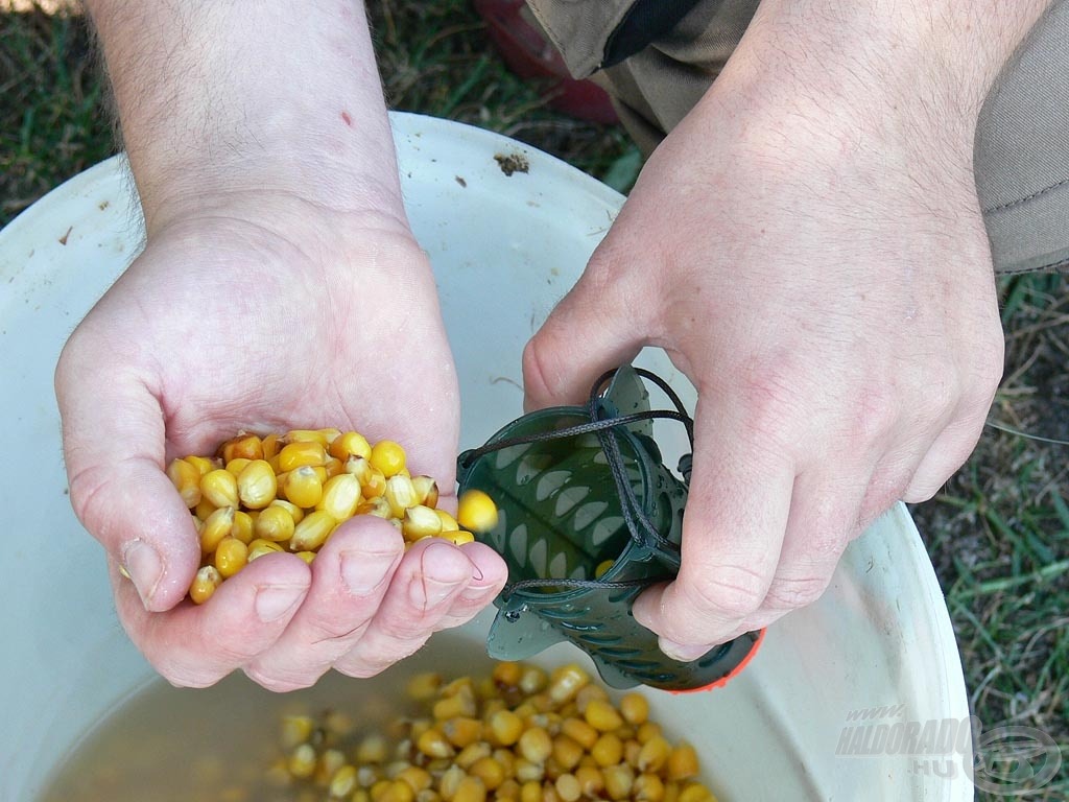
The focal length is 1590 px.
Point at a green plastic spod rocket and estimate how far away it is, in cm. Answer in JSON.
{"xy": [592, 533], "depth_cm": 38.6}
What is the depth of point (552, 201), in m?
0.473
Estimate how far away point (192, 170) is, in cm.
40.3
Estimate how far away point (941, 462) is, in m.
0.381
